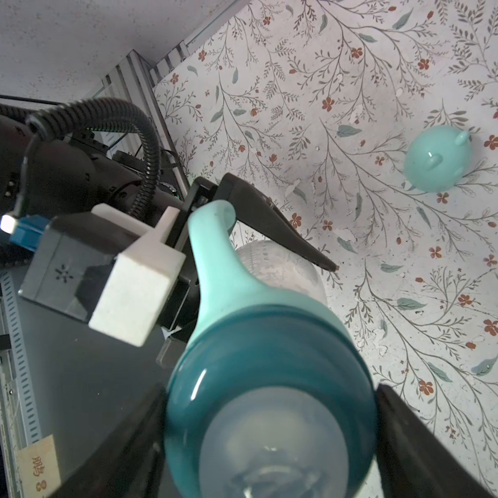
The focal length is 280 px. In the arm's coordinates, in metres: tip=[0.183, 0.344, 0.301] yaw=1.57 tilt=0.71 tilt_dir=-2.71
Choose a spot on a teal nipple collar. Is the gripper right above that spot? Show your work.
Teal nipple collar: at (263, 344)
Where the gripper would land: (272, 402)
Error right in the image: about 0.005 m (as if seen from straight overhead; perspective puts the point's pixel left of the landing spot)
Error up in the image: about 0.021 m
Image right, in the arm's axes = (cos(yaw), sin(yaw)) = (cos(1.57), sin(1.57)) = (0.001, 1.000)
Image up, in the arm's axes = (-sin(yaw), cos(yaw)) = (-1.000, 0.001)
Move = error right * image right + error up * image up = 0.005 * (0.001, 1.000) + 0.021 * (-1.000, 0.001) = (-0.021, 0.005) m
New position = tip + move = (0.183, 0.344) + (-0.021, 0.005) = (0.162, 0.349) m
Distance to move = sqrt((-0.021)^2 + 0.005^2) = 0.022 m
Lined up (within 0.02 m)? 0.022 >= 0.02, so no
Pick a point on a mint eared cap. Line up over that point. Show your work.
Mint eared cap: at (437, 159)
Where the gripper would land: (272, 402)
Error right in the image: about 0.106 m
Error up in the image: about 0.170 m
Image right, in the arm's axes = (cos(yaw), sin(yaw)) = (cos(1.57), sin(1.57)) = (0.001, 1.000)
Image up, in the arm's axes = (-sin(yaw), cos(yaw)) = (-1.000, 0.001)
Move = error right * image right + error up * image up = 0.106 * (0.001, 1.000) + 0.170 * (-1.000, 0.001) = (-0.170, 0.106) m
New position = tip + move = (0.183, 0.344) + (-0.170, 0.106) = (0.013, 0.450) m
Distance to move = sqrt((-0.170)^2 + 0.106^2) = 0.200 m
Lined up before moving (within 0.02 m)? 0.200 >= 0.02, so no
